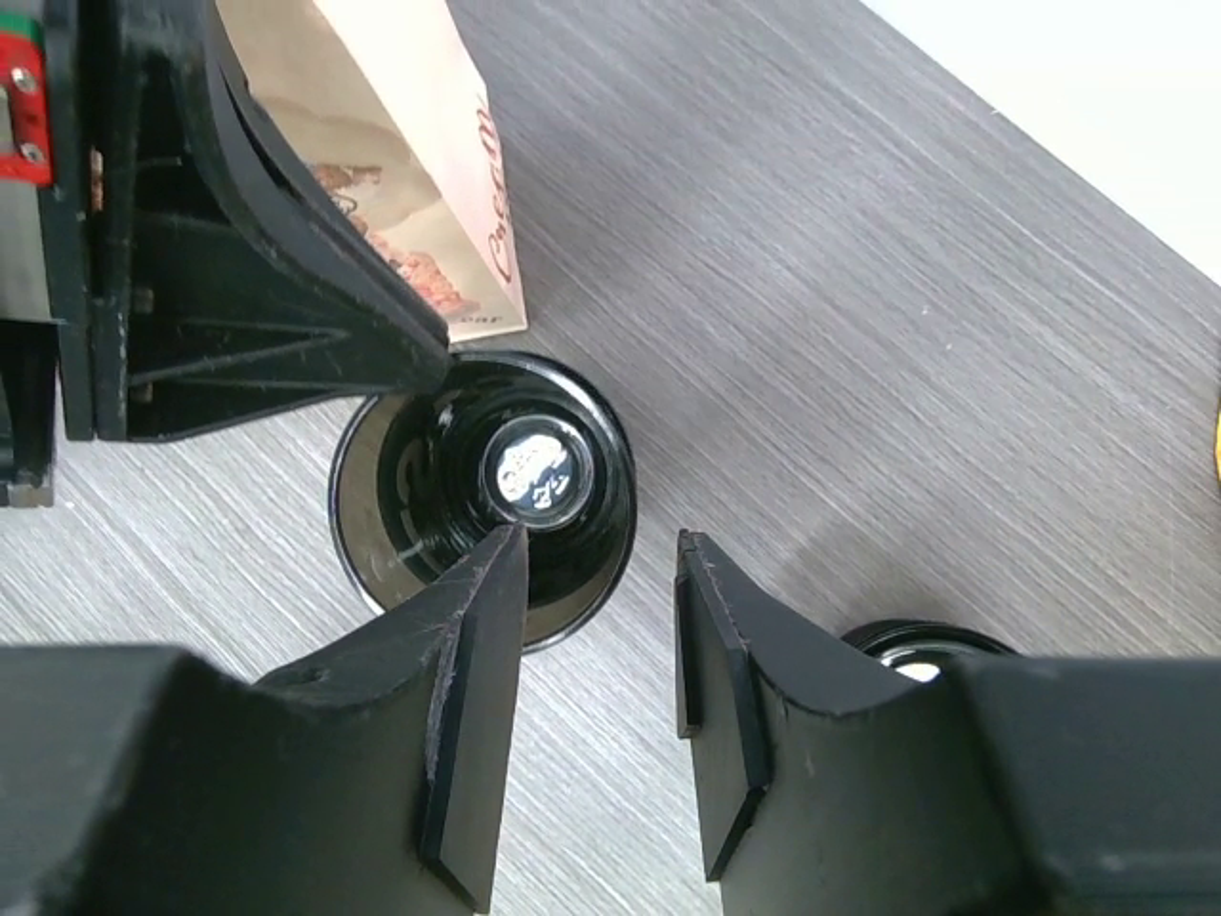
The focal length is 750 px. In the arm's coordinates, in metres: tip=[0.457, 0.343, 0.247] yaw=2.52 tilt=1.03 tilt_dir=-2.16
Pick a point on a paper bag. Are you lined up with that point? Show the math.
Paper bag: pixel (371, 84)
Going straight down, the gripper lands at: (634, 565)
Error right in the picture ~ -0.061 m
Error up in the picture ~ 0.118 m
Picture right, in the arm's axes = (cos(yaw), sin(yaw)) = (cos(2.52), sin(2.52)) = (-0.813, 0.582)
Picture up, in the arm's axes = (-sin(yaw), cos(yaw)) = (-0.582, -0.813)
Move = error right * picture right + error up * picture up = -0.061 * (-0.813, 0.582) + 0.118 * (-0.582, -0.813) = (-0.019, -0.131) m
Goal = tip + move = (0.457, 0.343) + (-0.019, -0.131) = (0.438, 0.212) m
Distance to move = sqrt((-0.019)**2 + (-0.131)**2) = 0.132 m
Lined up (within 0.02 m)? 0.132 >= 0.02, so no
